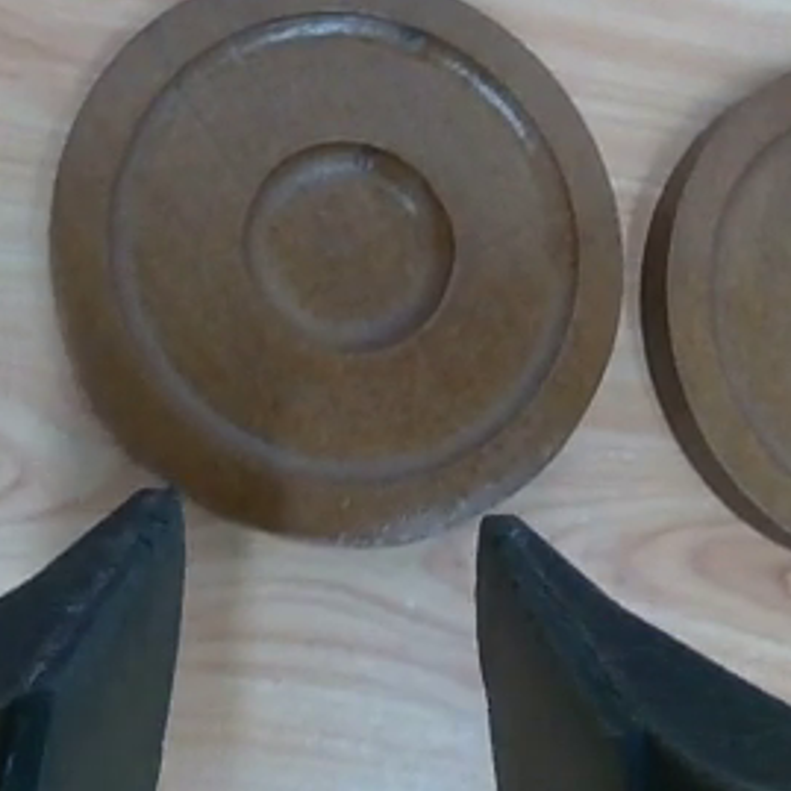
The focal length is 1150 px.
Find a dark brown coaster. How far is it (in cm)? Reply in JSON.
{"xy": [336, 233], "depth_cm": 21.7}
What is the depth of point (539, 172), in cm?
22.4
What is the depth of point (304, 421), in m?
0.21
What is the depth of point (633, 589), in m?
0.23
